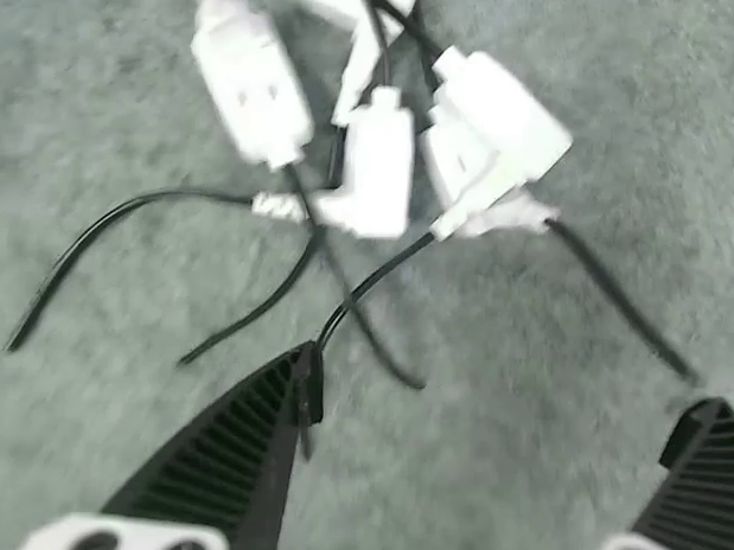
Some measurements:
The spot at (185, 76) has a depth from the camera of 22.1 cm.
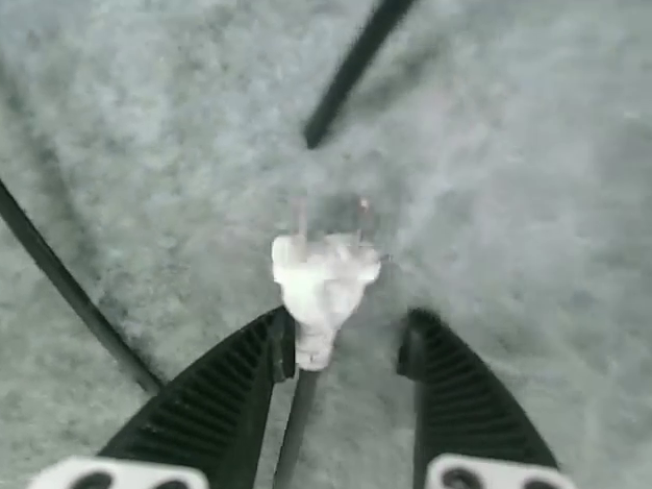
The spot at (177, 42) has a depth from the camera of 9.9 cm.
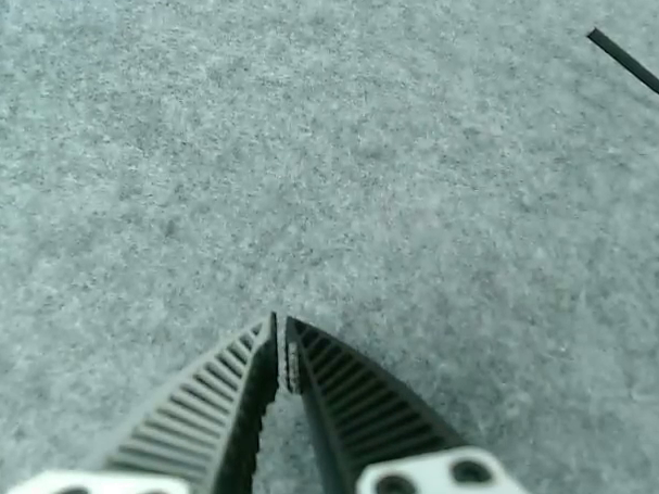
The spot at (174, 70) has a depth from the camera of 15.8 cm.
